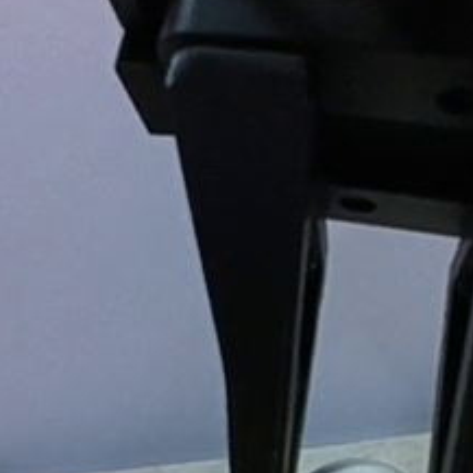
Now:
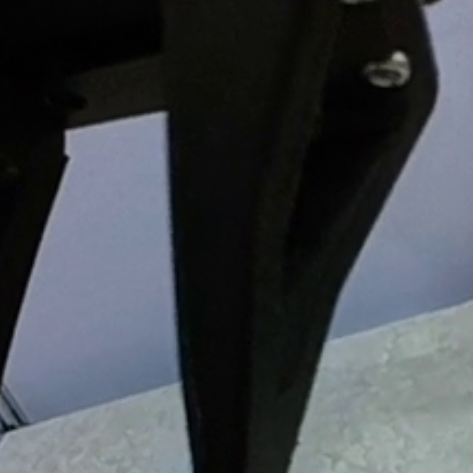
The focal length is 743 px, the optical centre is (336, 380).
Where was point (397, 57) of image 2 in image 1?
moved
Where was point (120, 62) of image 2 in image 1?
moved
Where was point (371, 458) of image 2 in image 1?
out of view
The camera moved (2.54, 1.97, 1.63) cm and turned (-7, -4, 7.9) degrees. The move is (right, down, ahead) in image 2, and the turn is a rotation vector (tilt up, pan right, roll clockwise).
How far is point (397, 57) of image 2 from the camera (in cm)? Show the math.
Match in image 1: it moved, so can't triangulate
Depth by eye ≈ 10.1 cm
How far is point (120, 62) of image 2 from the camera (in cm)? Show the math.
Match in image 1: it moved, so can't triangulate
Depth by eye ≈ 11.6 cm
